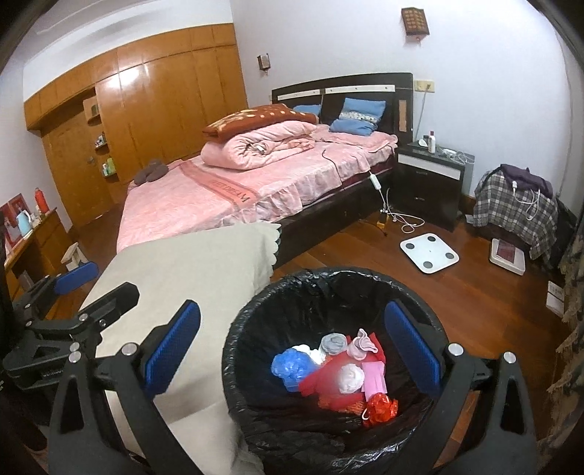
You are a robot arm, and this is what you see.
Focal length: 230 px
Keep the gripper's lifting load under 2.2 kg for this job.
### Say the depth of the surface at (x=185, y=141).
2878 millimeters.

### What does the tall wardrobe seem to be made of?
Brown wood

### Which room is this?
Bedroom

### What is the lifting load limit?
Under 2.2 kg

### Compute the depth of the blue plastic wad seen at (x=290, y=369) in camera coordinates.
338 millimeters.

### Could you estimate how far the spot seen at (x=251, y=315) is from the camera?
339 millimeters.

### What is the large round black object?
Tub

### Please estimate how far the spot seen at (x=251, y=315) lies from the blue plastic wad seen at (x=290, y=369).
117 millimeters.

